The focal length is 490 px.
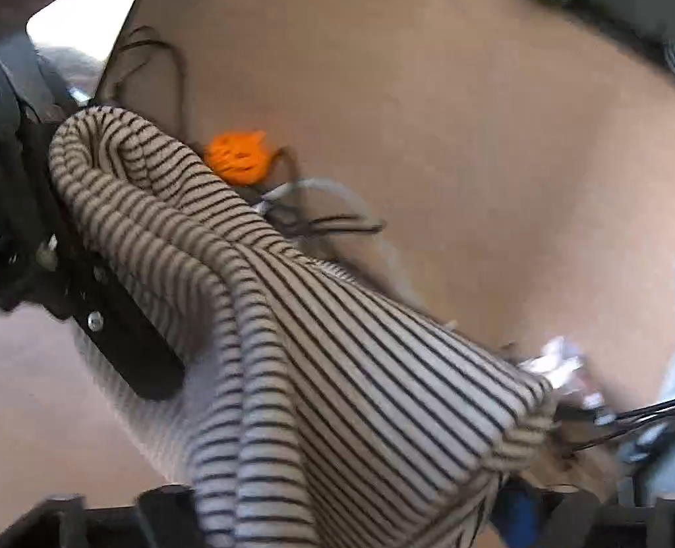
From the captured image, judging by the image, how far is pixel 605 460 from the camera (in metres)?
0.336

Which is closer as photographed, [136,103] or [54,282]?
[54,282]

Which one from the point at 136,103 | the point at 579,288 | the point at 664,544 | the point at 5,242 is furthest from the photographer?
the point at 136,103

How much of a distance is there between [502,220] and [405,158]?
0.318 ft

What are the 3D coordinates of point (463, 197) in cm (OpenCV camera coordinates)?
(10.3, -6.5, 40.0)

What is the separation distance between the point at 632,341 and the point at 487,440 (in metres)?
0.338

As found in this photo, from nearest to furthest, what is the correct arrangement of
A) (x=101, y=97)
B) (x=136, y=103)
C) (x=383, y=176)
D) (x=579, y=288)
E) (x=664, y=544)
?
(x=664, y=544), (x=101, y=97), (x=579, y=288), (x=383, y=176), (x=136, y=103)

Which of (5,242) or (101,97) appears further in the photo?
(101,97)

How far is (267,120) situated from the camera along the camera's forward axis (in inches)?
18.01

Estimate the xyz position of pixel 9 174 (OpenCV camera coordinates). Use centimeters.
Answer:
(-8.1, -2.8, 10.1)

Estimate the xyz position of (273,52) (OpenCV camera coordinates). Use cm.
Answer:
(-6.3, -21.6, 44.1)

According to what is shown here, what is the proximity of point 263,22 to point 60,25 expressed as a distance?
20.1 centimetres

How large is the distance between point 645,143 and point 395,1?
0.238 m

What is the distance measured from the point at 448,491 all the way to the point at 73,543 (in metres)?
0.076

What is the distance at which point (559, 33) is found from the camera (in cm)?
33.3

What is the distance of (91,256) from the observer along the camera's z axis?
4.68 inches

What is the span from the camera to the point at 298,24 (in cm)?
42.4

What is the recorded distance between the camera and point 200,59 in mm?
477

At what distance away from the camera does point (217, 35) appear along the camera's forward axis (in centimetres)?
46.2

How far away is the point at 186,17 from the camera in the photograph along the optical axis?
0.472m

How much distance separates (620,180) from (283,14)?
13.17 inches

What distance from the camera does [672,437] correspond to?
0.285 meters

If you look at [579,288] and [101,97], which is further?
[579,288]
